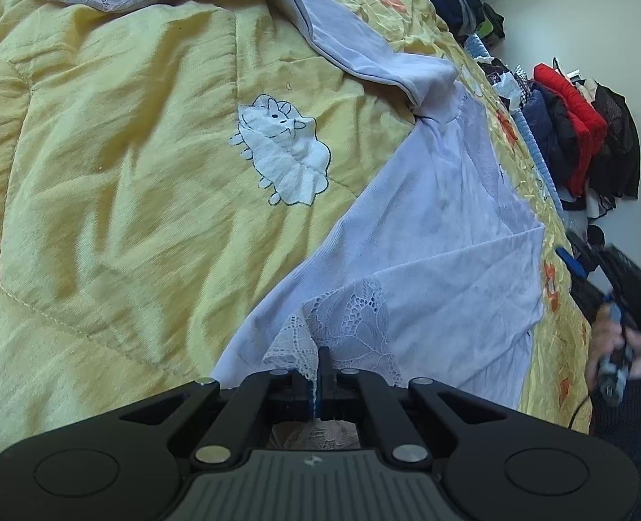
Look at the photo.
Q1. Compare the depth of the yellow quilted bedspread seen at (115, 201) and the spot at (386, 185); which is closer to the camera? Tell me briefly.
A1. The yellow quilted bedspread seen at (115, 201) is nearer.

Q2. Which is closer to where the photo was taken from, the spot at (328, 123) or the spot at (124, 312)? Tell me briefly.
A2. The spot at (124, 312).

Q3. distance camera the spot at (477, 145)
Measure in centimeters. Tell me briefly.
A3. Somewhere near 38.5 centimetres.

Q4. Who's farther from the camera here, the spot at (211, 42) or the spot at (435, 392)? Tell me briefly.
A4. That would be the spot at (211, 42).

Q5. dist the yellow quilted bedspread seen at (115, 201) to the spot at (328, 123) in centimeters? Tell me briefly.
A5. Around 14.3 centimetres.

Q6. Can you estimate how far the spot at (124, 312) is from the spot at (375, 416) in centimeters? Tell me briefly.
A6. Close to 9.8 centimetres.

Q7. What distance is the spot at (375, 416) from the camera at in centimeters? Tell me briefly.
A7. It's roughly 7.3 centimetres from the lens.

